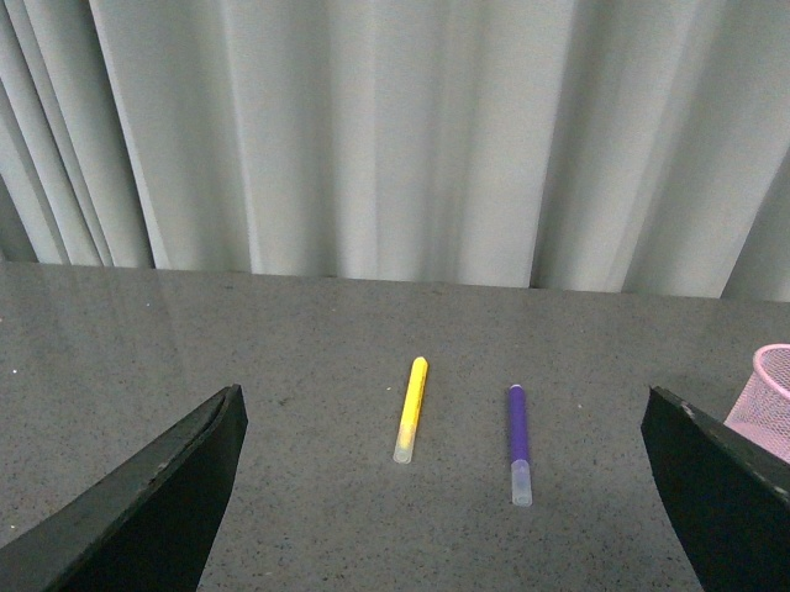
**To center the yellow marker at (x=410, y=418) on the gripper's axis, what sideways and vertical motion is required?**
right: 0.6 centimetres, down: 24.6 centimetres

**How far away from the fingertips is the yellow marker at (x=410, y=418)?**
35.8 centimetres

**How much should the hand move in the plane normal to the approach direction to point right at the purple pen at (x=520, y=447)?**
right: 10.0 centimetres, down: 25.1 centimetres

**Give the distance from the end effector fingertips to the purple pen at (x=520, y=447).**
35.3 centimetres

